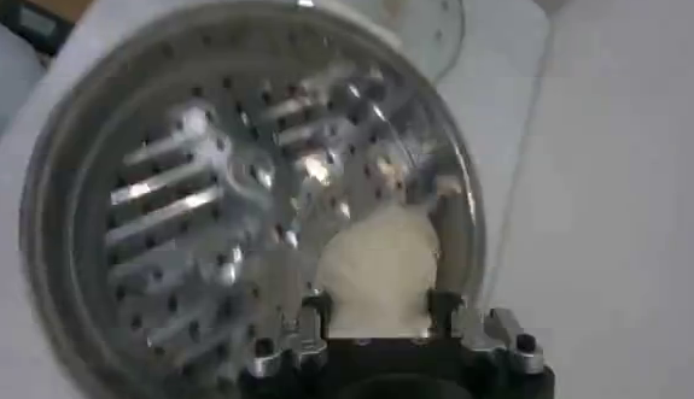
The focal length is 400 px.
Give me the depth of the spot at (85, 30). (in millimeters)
Approximately 432 mm.
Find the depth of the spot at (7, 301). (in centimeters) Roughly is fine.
About 36 cm.
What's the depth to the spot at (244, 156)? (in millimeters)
317 mm.
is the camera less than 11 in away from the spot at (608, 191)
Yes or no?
no
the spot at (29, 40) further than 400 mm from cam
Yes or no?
yes
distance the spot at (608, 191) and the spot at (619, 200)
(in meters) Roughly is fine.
Roughly 0.02 m in a straight line.
